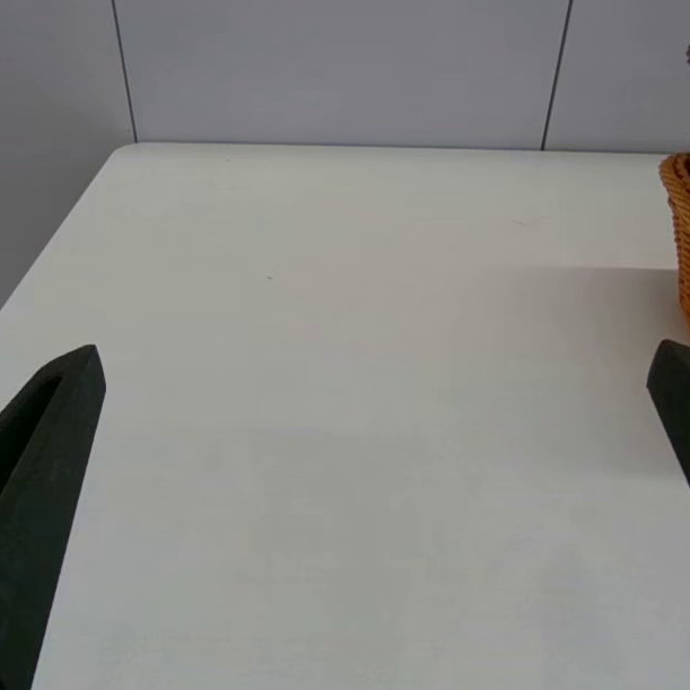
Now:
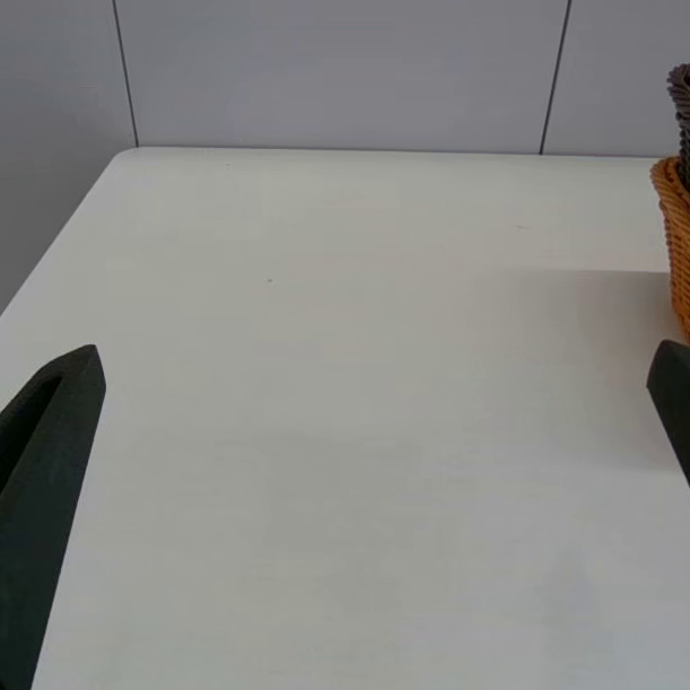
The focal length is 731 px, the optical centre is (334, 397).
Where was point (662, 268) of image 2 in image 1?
[670, 265]
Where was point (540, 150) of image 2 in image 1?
[542, 146]
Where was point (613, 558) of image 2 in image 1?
[619, 560]
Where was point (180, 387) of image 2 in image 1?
[180, 386]
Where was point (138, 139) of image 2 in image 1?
[137, 135]
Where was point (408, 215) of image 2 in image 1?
[410, 211]
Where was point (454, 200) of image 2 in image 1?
[457, 196]
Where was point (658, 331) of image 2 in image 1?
[664, 329]
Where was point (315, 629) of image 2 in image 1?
[317, 632]
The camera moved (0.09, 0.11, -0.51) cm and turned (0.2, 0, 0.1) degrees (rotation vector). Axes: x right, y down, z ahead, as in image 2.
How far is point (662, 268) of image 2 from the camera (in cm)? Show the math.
In image 1: (670, 265)
Lens distortion: small
Without the rotation = (670, 265) rotated by (-0.2, 0, -0.1) degrees = (670, 267)
Disparity in x = 670 - 662 = 8 px, too small to triangulate
Estimated depth ≈ 56.1 cm
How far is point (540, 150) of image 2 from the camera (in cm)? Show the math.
In image 1: (542, 146)
Lens distortion: small
Without the rotation = (542, 146) rotated by (-0.2, 0, -0.1) degrees = (541, 148)
Disparity in y = 148 - 150 = -2 px, too small to triangulate
Estimated depth ≈ 71.0 cm
